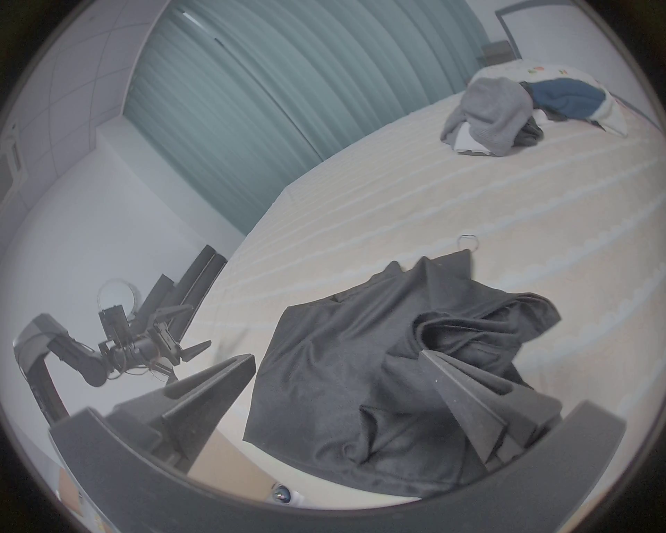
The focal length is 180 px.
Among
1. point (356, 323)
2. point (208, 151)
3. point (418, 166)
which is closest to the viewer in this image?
point (356, 323)

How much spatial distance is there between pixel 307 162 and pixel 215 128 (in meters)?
1.02

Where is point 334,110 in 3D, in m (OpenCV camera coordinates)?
(0.015, -1.200, 1.109)

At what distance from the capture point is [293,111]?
1.15 m

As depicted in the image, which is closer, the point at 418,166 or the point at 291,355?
the point at 291,355

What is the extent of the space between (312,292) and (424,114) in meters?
0.99

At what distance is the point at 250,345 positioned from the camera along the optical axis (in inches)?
12.17

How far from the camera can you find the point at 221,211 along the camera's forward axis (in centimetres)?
214.6

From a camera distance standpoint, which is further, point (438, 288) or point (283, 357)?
point (283, 357)

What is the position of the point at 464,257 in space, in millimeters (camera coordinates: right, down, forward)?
(132, -9, 156)

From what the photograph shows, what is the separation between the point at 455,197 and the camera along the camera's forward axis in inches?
9.18

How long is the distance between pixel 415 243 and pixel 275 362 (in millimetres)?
254

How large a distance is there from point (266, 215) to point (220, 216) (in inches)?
63.22

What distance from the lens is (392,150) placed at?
52.8 centimetres

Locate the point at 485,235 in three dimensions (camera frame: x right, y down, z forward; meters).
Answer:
(0.179, -0.036, 0.171)

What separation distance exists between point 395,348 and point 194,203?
2.71 m

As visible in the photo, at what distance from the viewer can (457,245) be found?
0.19 meters

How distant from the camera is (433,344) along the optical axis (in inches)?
5.13

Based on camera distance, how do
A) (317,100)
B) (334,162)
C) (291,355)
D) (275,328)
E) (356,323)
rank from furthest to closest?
1. (317,100)
2. (334,162)
3. (275,328)
4. (291,355)
5. (356,323)

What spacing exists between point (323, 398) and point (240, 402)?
0.567 ft

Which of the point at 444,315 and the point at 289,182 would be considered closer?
the point at 444,315

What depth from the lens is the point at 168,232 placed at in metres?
1.77

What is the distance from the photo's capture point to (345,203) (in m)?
0.45
